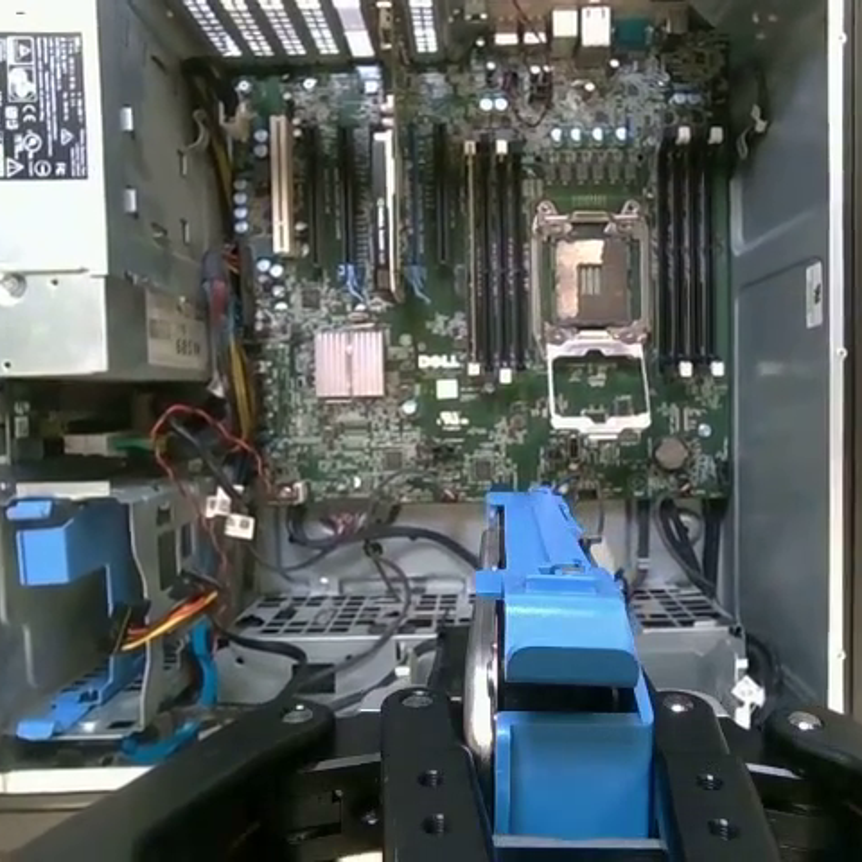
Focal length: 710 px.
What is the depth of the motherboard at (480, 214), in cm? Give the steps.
Physical size: about 29.3 cm
Opposite edges: (479, 42), (484, 497)
Apparent size = sqrt((484 - 479)^2 + (497 - 42)^2) = 455 px
Distance = focal length * physical size / apparent size = 710 * 29.3 / 455 = 45.7 cm
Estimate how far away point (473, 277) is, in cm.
46.1
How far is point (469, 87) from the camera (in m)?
0.458
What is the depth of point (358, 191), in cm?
46.1
